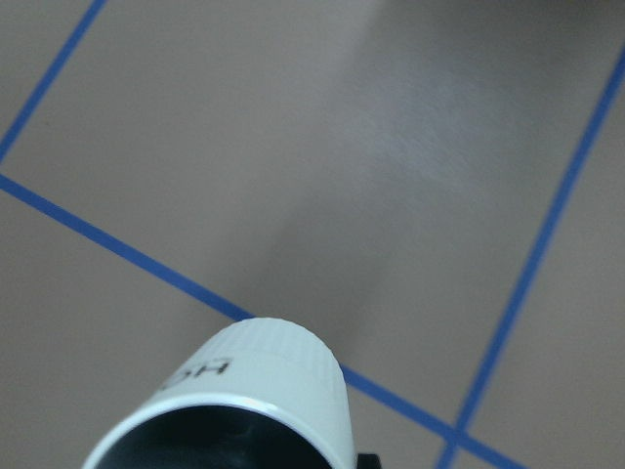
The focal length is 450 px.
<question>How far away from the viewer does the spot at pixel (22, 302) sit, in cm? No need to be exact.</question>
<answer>I'd say 34 cm.</answer>
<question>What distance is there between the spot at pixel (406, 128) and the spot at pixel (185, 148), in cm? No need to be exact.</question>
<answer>About 17 cm, straight-line.</answer>
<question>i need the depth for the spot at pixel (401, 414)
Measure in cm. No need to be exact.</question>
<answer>Around 32 cm.</answer>
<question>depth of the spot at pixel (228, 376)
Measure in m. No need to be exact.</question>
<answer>I'd estimate 0.12 m.</answer>
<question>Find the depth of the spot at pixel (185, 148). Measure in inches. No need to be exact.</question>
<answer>I'd say 14 in.</answer>
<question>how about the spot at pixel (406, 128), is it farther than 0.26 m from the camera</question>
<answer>Yes.</answer>
